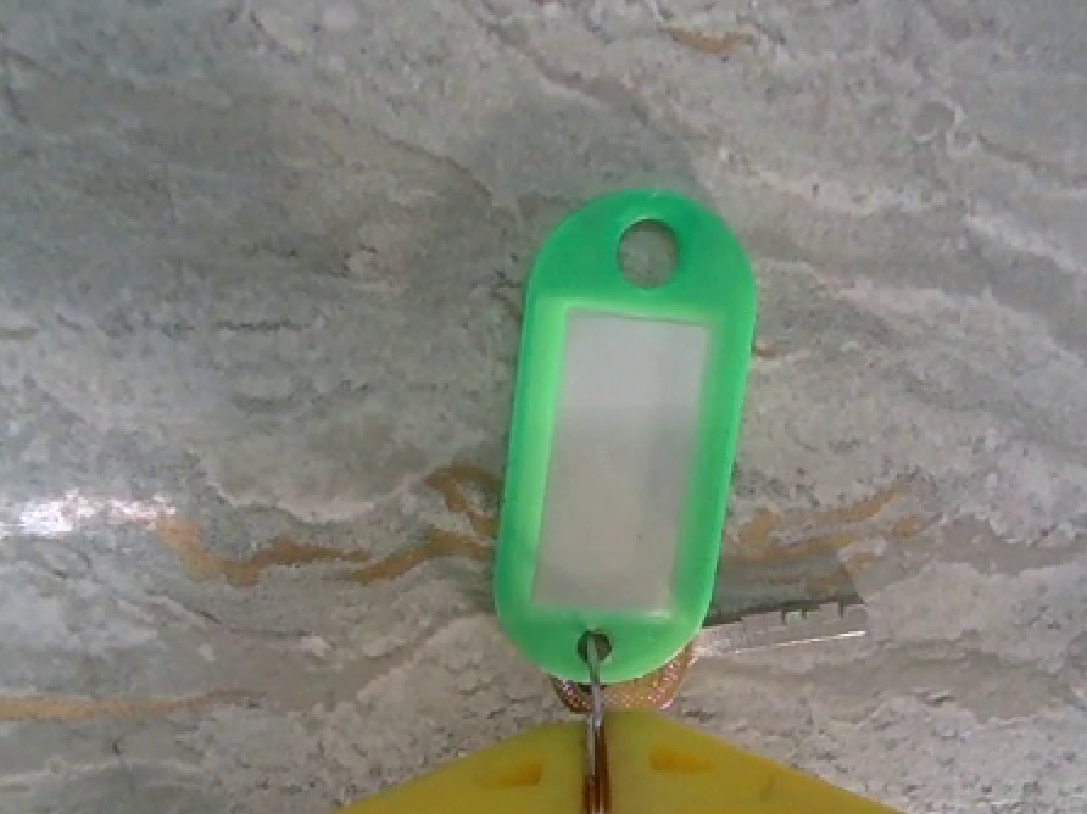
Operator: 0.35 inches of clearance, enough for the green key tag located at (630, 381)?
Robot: nope
